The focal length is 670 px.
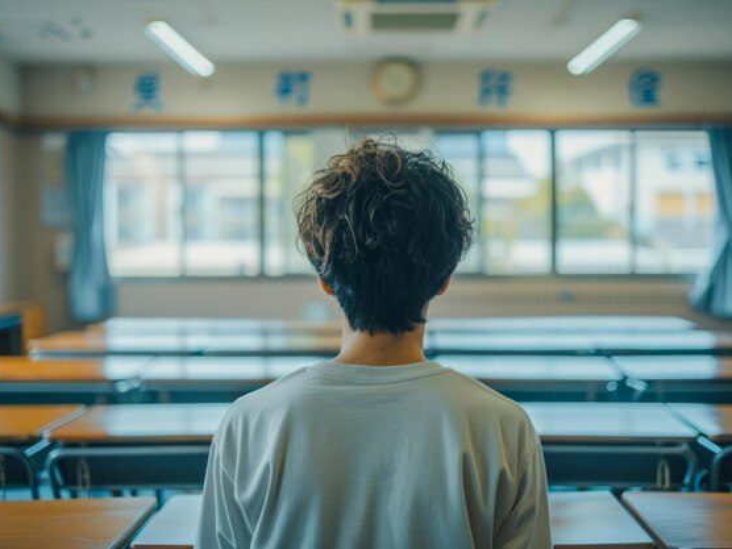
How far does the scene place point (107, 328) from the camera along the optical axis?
4.92m

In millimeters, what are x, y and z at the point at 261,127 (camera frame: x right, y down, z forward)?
(-988, -1393, 6347)

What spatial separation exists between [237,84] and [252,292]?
1983 mm

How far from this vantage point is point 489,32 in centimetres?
542

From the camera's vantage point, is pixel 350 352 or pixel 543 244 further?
pixel 543 244

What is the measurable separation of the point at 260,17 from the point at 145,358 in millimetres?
2813

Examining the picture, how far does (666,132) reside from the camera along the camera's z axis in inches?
253

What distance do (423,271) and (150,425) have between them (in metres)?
1.67

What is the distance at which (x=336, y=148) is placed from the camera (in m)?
6.41

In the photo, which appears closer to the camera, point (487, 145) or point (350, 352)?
point (350, 352)

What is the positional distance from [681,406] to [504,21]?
11.8 feet

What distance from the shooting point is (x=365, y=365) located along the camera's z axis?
88cm

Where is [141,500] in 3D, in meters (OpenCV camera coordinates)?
(-0.55, 0.56, 1.65)

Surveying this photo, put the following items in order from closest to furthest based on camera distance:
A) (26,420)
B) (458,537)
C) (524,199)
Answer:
(458,537)
(26,420)
(524,199)

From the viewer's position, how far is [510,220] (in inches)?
257

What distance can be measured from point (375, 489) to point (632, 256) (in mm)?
6231

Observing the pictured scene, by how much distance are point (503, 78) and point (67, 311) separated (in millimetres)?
4744

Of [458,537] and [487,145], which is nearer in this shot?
[458,537]

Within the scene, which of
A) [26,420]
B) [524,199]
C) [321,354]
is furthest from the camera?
[524,199]

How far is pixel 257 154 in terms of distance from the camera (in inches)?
256

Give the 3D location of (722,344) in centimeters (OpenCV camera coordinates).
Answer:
(209, 41, 390)

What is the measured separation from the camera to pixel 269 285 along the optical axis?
651cm

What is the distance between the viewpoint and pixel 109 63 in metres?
6.39
